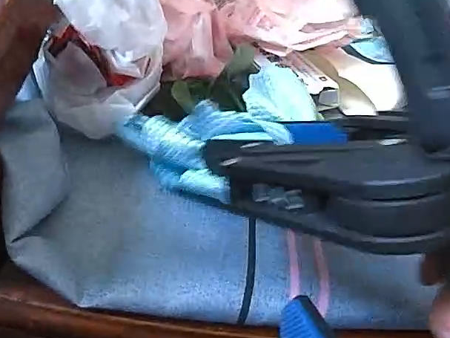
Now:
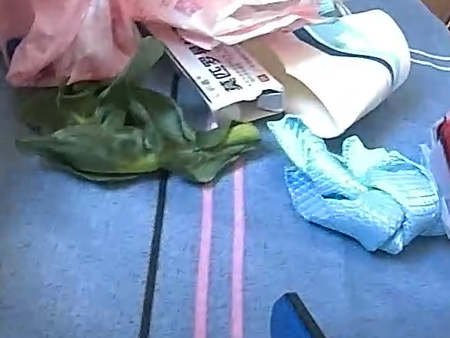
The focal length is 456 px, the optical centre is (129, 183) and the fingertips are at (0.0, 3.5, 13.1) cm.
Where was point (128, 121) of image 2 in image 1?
[231, 107]
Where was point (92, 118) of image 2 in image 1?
[201, 104]
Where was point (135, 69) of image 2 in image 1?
[232, 69]
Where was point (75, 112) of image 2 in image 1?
[188, 100]
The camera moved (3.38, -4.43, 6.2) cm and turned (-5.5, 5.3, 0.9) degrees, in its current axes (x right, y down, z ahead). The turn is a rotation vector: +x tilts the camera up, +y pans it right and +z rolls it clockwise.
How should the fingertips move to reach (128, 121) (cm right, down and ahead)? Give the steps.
In image 1: (231, 107)
Lens distortion: small
Without the rotation = (231, 107) rotated by (5.5, -5.3, -0.9) degrees = (188, 61)
Shift in x = 188 - 128 = 60 px
Pixels from centre = 188 - 129 = 59 px
Depth = (focal length · move right - pixels from centre · move ahead) / shift = (456 · 3.38 - 59 · 6.2) / 60 = (1541.28 - 365.8) / 60 = 1175.48 / 60 = 19.6 cm
Right of the camera = (x - centre x) · depth / focal length = (128 - 129) · 19.6 / 456 = 0.0 cm
Down from the camera = (y - centre y) · depth / focal length = (121 - 183) · 19.6 / 456 = -2.7 cm
From the fingertips = (right, down, depth) - fingertips = (0.0, -2.7, 19.6) - (0.0, 3.5, 13.1) = (0.0, -6.2, 6.5) cm
Between the fingers? no
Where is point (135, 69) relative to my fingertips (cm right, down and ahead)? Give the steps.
In image 1: (232, 69)
Lens distortion: too large to triangulate
Depth ≈ 18.7 cm
Right of the camera = (x - centre x) · depth / focal length = (135 - 129) · 18.7 / 456 = 0.2 cm
Down from the camera = (y - centre y) · depth / focal length = (69 - 183) · 18.7 / 456 = -4.7 cm
From the fingertips = (right, down, depth) - fingertips = (0.2, -4.7, 18.7) - (0.0, 3.5, 13.1) = (0.2, -8.2, 5.6) cm
Between the fingers? no
